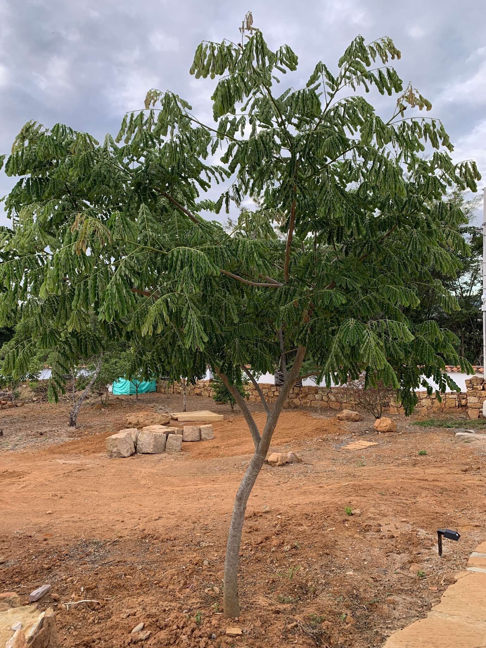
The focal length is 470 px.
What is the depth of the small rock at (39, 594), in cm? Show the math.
Edge pixels: (28, 601), (50, 584)
True size: about 27.6 cm
Size in the image = sqrt((50 - 28)^2 + (601 - 584)^2) = 28 px
Distance = focal length * true size / size in the image = 470 * 27.6 / 28 = 463.3 cm
